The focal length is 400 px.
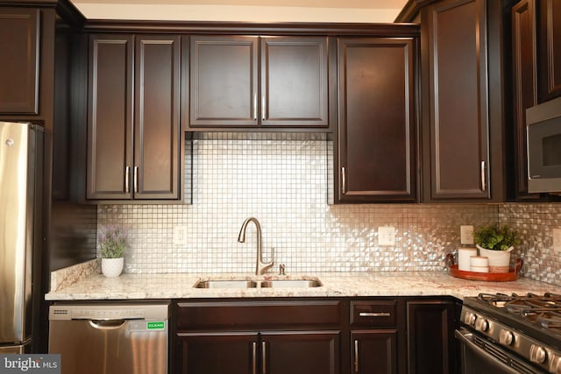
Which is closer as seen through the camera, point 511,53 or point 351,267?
point 511,53

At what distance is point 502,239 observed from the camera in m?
2.37

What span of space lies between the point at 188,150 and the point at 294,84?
0.78 meters

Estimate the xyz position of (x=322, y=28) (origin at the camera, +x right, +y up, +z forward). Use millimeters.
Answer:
(251, 957, 2410)

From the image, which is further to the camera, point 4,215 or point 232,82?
point 232,82

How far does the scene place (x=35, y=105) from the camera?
2.08 metres

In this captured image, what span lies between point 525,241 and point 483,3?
4.69 ft

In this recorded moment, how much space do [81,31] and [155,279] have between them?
5.05ft

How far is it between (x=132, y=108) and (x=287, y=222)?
1201mm

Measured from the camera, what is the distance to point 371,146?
7.83ft

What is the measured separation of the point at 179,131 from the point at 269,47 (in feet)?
2.43

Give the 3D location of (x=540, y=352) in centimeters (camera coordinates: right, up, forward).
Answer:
(90, -57, 138)

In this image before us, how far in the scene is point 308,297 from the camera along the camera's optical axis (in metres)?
2.08

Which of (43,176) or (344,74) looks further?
(344,74)

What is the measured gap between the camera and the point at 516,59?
6.85 ft

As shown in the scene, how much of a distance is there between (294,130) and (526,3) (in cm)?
135

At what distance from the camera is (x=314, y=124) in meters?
2.39

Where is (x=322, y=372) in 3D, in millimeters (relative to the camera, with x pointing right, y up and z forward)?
(214, -956, 2055)

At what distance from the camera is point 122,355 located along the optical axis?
6.54 ft

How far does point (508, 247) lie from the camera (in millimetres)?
2354

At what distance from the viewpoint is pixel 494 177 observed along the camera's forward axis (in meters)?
2.15
